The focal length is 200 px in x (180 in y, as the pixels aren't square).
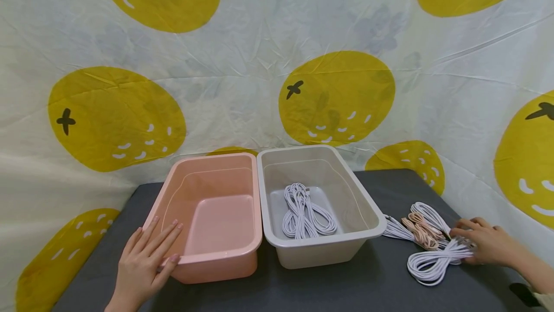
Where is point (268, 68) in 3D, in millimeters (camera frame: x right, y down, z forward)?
(-11, -253, 535)

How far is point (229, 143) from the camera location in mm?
694

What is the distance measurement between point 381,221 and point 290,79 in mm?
433

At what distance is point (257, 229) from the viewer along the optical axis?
0.38 metres

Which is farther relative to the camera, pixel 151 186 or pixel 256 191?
pixel 151 186

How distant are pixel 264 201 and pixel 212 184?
0.28 metres

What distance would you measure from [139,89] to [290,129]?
1.455 ft

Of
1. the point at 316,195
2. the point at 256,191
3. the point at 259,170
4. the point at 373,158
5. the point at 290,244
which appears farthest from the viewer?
the point at 373,158

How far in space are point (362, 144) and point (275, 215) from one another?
0.40 metres

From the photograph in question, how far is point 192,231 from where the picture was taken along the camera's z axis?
567 millimetres

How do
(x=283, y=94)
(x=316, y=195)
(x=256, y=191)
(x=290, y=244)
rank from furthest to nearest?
(x=316, y=195), (x=283, y=94), (x=256, y=191), (x=290, y=244)

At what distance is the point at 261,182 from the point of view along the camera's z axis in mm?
480

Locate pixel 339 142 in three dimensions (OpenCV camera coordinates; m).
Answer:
(0.229, -0.048, 0.692)

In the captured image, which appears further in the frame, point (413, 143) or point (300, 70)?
point (413, 143)

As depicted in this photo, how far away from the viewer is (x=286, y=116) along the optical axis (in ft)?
2.06

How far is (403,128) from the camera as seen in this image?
0.64 meters

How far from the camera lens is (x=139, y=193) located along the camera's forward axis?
2.475 feet

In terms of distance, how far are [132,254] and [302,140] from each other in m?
0.54

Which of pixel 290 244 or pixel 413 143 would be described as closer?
pixel 290 244

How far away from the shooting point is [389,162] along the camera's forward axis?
73.4cm

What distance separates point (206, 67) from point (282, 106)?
9.28 inches

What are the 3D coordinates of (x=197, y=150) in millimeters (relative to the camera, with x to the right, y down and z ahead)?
(-261, -18, 708)

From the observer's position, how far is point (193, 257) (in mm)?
338
